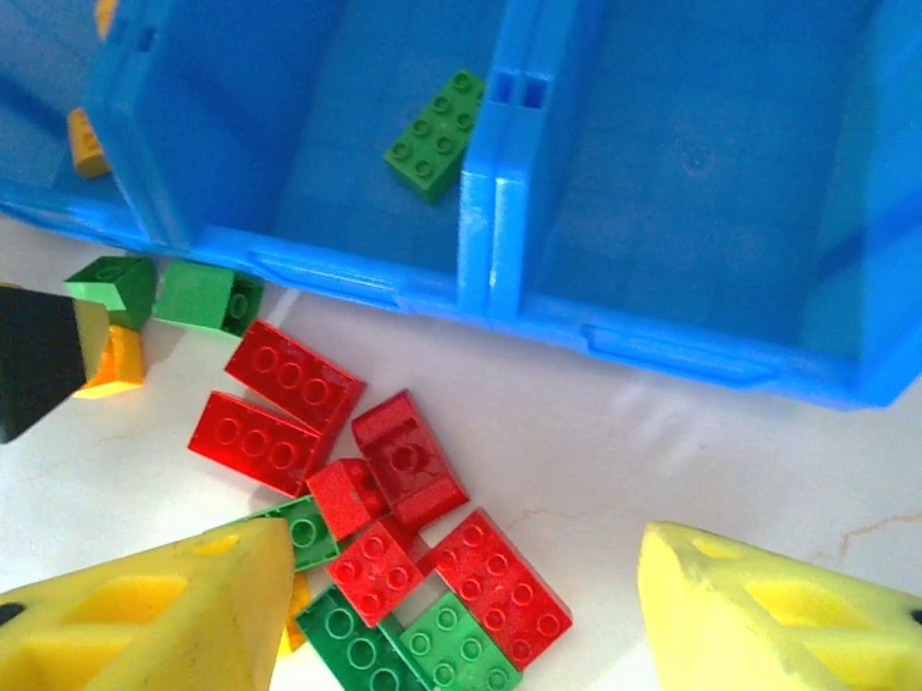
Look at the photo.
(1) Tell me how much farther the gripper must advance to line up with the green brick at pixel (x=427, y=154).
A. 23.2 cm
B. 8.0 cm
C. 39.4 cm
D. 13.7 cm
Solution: A. 23.2 cm
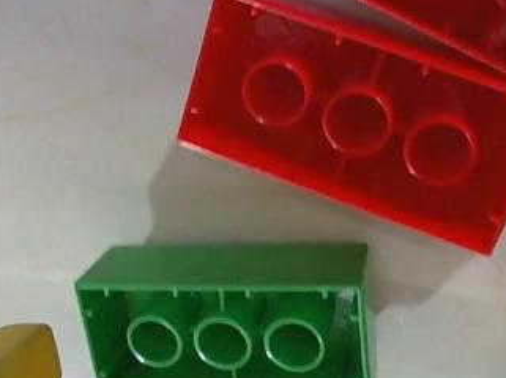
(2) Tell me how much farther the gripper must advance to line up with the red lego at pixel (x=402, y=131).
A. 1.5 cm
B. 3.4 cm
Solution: B. 3.4 cm
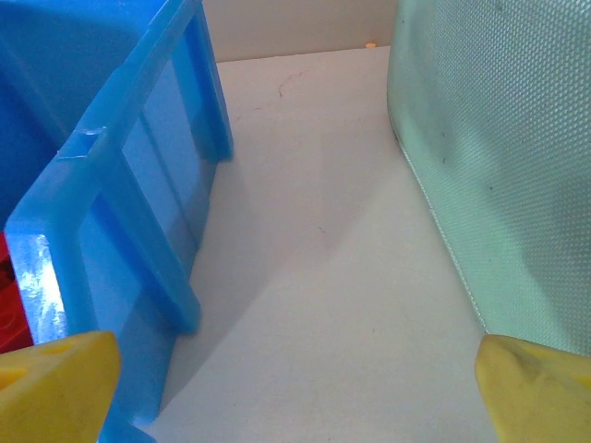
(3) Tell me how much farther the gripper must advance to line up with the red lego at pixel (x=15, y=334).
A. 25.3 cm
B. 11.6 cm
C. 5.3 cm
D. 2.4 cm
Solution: C. 5.3 cm
